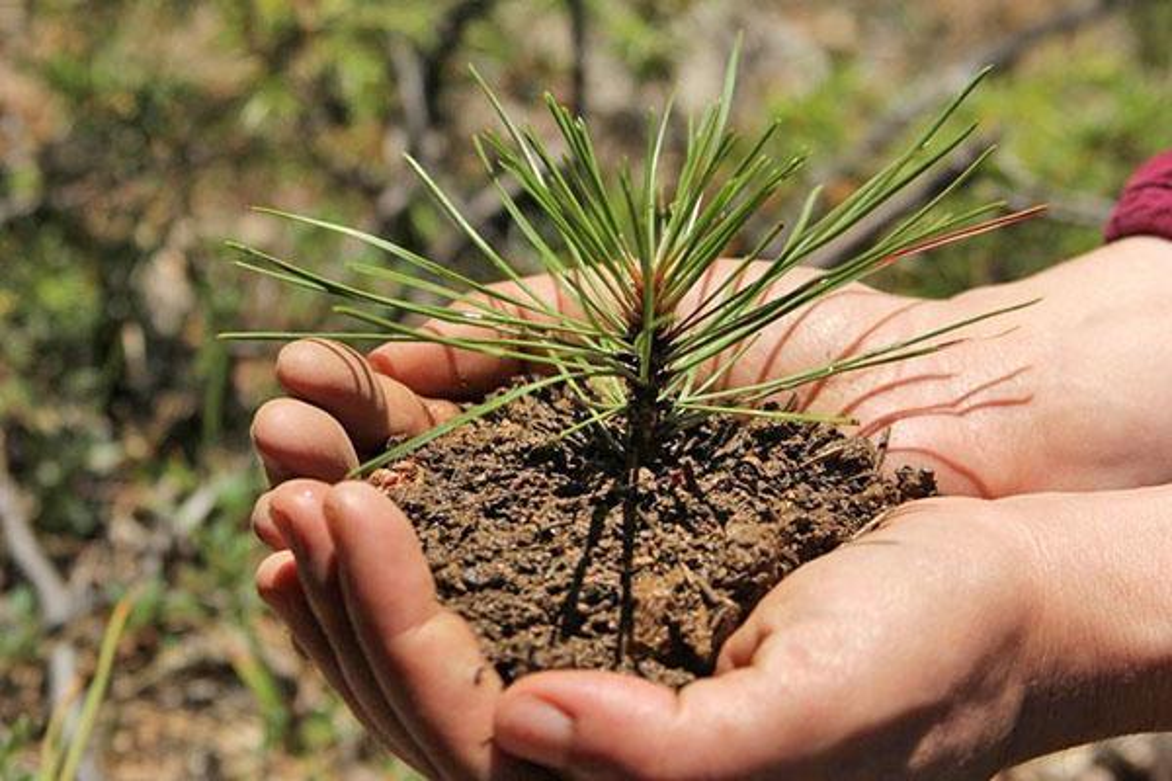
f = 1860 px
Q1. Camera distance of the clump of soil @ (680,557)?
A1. Its depth is about 36.0 cm.

